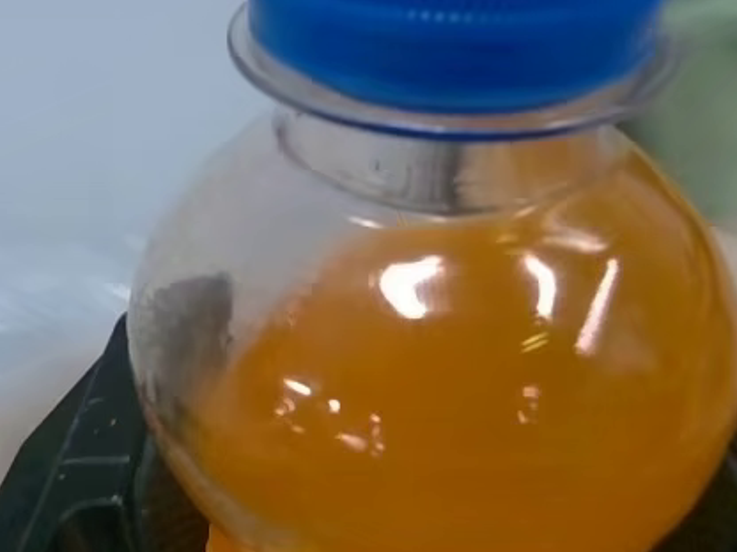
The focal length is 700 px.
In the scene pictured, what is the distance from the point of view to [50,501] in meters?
0.059

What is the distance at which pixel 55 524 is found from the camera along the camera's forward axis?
58 mm

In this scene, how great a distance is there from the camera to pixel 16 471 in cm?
6.2

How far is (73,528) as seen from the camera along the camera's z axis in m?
0.058

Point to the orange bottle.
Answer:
(454, 414)

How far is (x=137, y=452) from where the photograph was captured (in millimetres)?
63

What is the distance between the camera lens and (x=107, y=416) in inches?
2.61

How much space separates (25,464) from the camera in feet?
0.207
